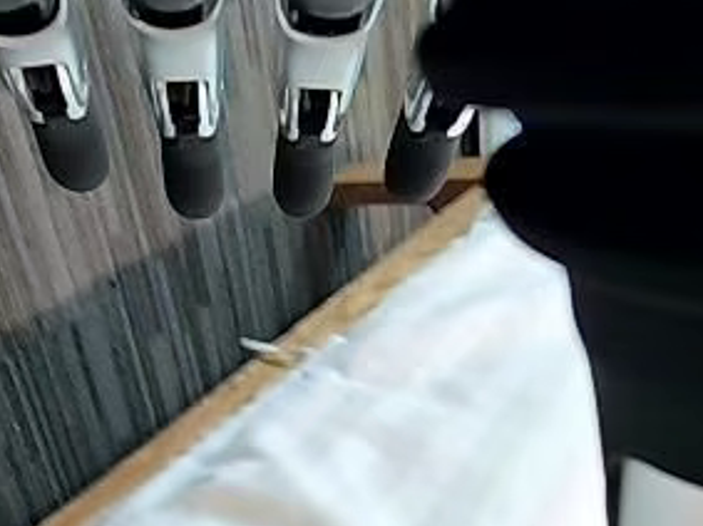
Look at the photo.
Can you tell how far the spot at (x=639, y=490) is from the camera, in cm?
8.3
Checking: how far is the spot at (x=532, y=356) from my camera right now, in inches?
25.5
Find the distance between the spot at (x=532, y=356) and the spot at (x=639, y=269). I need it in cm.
60.0
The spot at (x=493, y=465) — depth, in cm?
50.3
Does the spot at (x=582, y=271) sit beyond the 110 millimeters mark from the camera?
no
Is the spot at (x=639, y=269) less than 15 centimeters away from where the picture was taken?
yes
